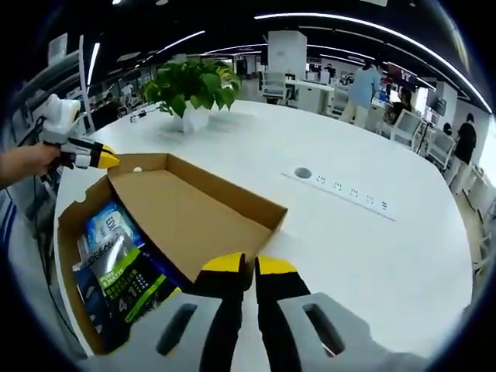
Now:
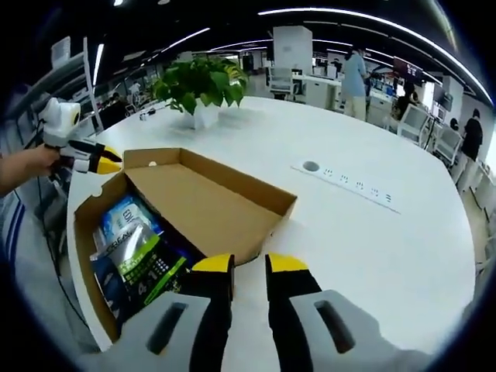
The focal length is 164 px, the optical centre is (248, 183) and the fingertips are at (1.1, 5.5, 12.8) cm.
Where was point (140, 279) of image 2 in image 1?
[121, 295]
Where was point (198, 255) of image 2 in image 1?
[178, 273]
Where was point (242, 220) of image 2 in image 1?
[229, 234]
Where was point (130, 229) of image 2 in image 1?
[111, 239]
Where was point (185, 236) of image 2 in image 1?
[164, 253]
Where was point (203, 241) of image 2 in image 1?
[183, 257]
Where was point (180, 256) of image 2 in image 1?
[160, 274]
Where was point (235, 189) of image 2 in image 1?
[222, 199]
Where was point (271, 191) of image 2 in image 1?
[261, 203]
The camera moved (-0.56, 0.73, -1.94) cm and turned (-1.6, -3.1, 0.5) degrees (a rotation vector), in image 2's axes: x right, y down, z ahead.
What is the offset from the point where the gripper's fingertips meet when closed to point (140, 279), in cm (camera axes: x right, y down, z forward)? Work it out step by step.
Match in image 1: (121, 295)
Lens distortion: too large to triangulate
Depth: about 12.8 cm
Right of the camera: about -11.9 cm
Down from the camera: about 10.7 cm
Offset = (right, down, depth) - fingertips = (-11.9, 10.7, 12.8) - (1.1, 5.5, 12.8) = (-13.0, 5.2, 0.0) cm
Between the fingers? no
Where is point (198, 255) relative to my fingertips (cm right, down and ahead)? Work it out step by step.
Match in image 1: (178, 273)
Lens distortion: too large to triangulate
Depth: about 14.9 cm
Right of the camera: about -5.1 cm
Down from the camera: about 7.3 cm
Offset = (right, down, depth) - fingertips = (-5.1, 7.3, 14.9) - (1.1, 5.5, 12.8) = (-6.2, 1.8, 2.1) cm
Between the fingers? no
